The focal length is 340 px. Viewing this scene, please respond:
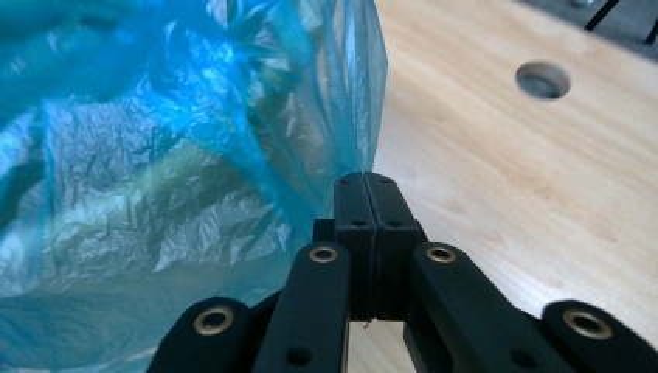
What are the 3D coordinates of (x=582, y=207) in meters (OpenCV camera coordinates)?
(0.204, 0.017, 0.268)

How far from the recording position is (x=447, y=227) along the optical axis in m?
0.270

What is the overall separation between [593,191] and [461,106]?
0.130m

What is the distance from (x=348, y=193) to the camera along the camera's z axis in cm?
10.0

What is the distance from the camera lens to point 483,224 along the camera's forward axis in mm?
269

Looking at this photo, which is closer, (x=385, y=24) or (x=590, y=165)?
(x=590, y=165)

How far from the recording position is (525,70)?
1.104 feet

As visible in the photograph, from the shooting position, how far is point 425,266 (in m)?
0.068

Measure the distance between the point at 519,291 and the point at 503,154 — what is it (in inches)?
4.60

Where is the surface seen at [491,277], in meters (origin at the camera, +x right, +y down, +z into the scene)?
(0.122, 0.068, 0.251)

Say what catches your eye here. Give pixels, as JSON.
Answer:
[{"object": "bag", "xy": [179, 156]}]

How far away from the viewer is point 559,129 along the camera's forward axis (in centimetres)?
30.2

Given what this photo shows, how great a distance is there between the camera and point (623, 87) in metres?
0.316

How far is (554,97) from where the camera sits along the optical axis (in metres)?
0.319

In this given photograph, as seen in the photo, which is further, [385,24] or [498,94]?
[385,24]

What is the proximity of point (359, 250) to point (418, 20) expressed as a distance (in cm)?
37.0

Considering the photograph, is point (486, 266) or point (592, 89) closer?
point (486, 266)

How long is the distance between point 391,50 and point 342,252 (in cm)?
33.5
